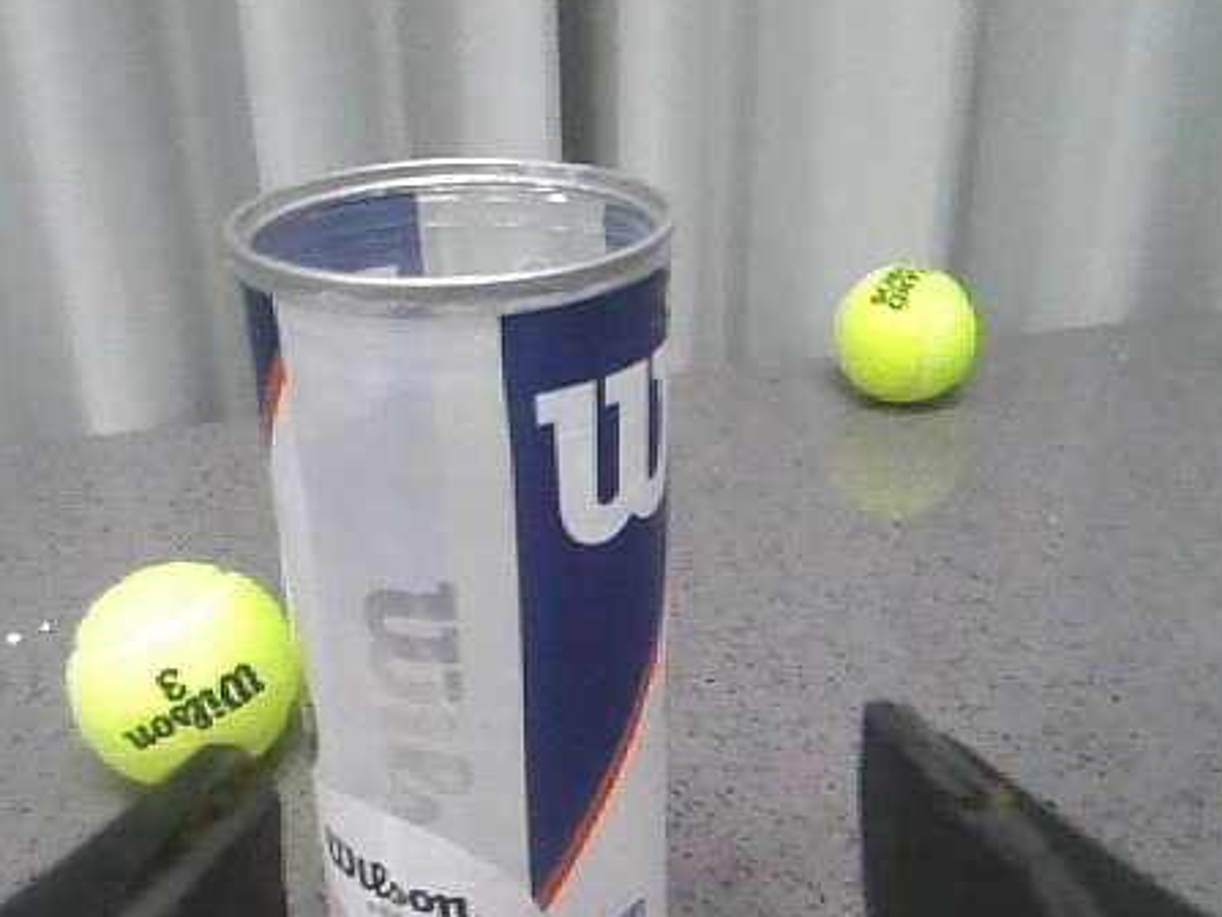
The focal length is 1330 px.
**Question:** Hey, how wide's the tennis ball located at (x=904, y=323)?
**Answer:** 6.6 centimetres

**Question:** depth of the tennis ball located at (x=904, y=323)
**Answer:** 63.1 centimetres

